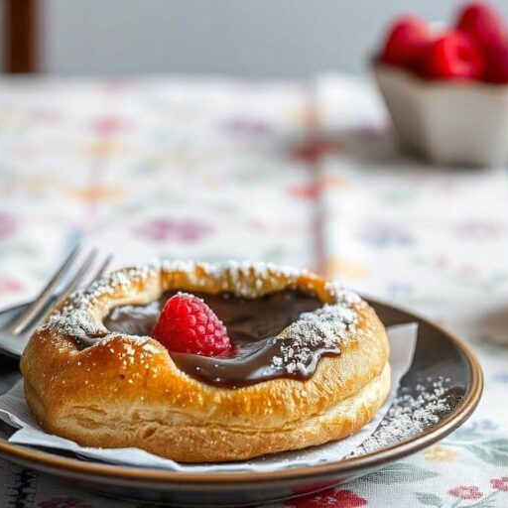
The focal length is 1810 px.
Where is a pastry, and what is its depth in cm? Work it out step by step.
Location: (206, 363)
Endpoints: (21, 366), (387, 356)
Apparent span = sqrt((387 - 21)^2 + (366 - 356)^2) = 366 px
True span: about 10.1 cm
Distance from the camera = focal length * true span / apparent span = 1810 * 10.1 / 366 = 49.9 cm
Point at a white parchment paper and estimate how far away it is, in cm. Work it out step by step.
Location: (265, 463)
Endpoints: (12, 442), (390, 406)
Apparent span = sqrt((390 - 12)^2 + (442 - 406)^2) = 380 px
True span: about 10.5 cm
Distance from the camera = focal length * true span / apparent span = 1810 * 10.5 / 380 = 50.0 cm
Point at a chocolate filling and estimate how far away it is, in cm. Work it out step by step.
Location: (244, 337)
Endpoints: (102, 321), (336, 345)
Apparent span = sqrt((336 - 102)^2 + (345 - 321)^2) = 235 px
True span: about 6.7 cm
Distance from the camera = focal length * true span / apparent span = 1810 * 6.7 / 235 = 51.6 cm
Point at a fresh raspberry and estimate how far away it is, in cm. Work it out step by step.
Location: (190, 327)
Endpoints: (159, 313), (231, 346)
Apparent span = sqrt((231 - 159)^2 + (346 - 313)^2) = 79 px
True span: about 2.2 cm
Distance from the camera = focal length * true span / apparent span = 1810 * 2.2 / 79 = 50.4 cm
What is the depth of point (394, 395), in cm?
53.8
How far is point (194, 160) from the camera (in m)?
0.822
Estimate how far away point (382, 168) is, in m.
0.818
